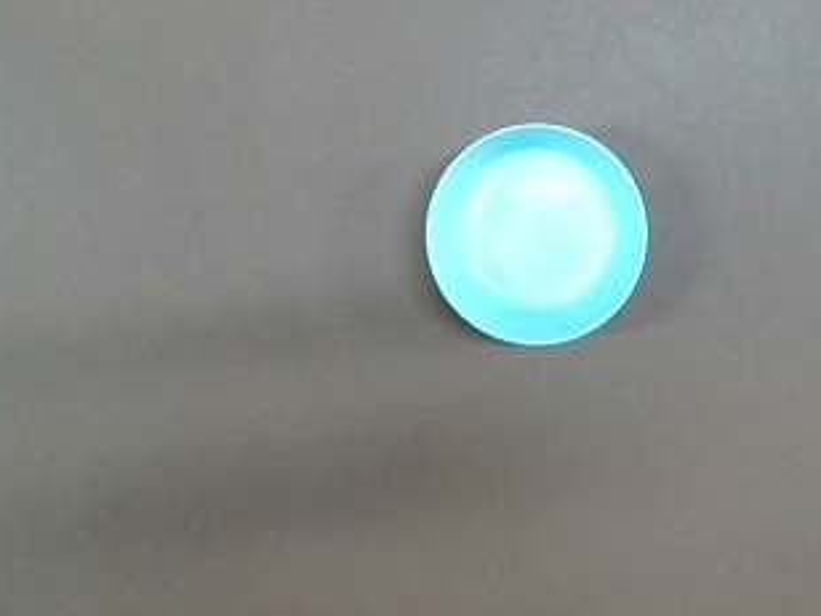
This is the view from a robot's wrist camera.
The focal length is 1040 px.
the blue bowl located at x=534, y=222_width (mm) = 123
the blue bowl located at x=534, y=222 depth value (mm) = 598
